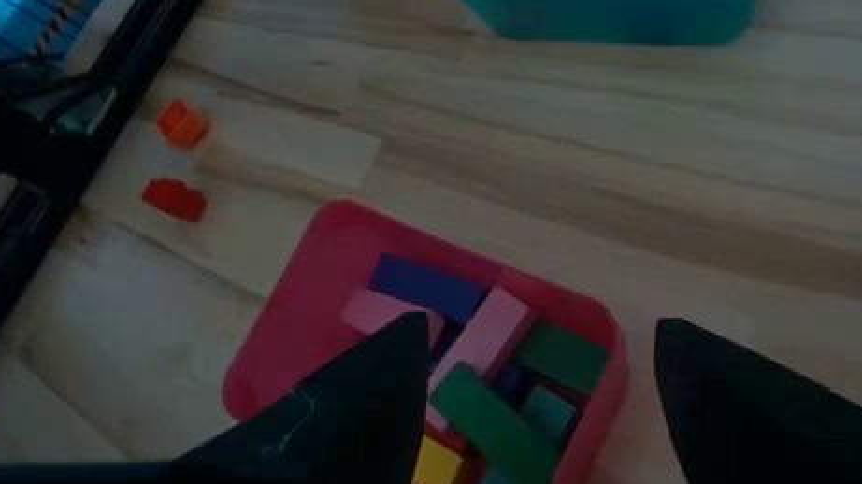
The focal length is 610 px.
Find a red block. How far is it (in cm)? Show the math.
Position in the image: (169, 195)
Opposite edges: (148, 186), (204, 210)
Span in pixels = sqrt((204 - 148)**2 + (210 - 186)**2) = 61 px
Actual span ~ 4.5 cm
Depth = focal length * actual span / span in pixels = 610 * 4.5 / 61 = 45.0 cm
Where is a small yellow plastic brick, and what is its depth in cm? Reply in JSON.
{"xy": [438, 464], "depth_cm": 30.5}
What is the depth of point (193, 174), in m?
0.51
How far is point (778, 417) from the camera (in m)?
0.07
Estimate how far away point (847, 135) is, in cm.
30.2
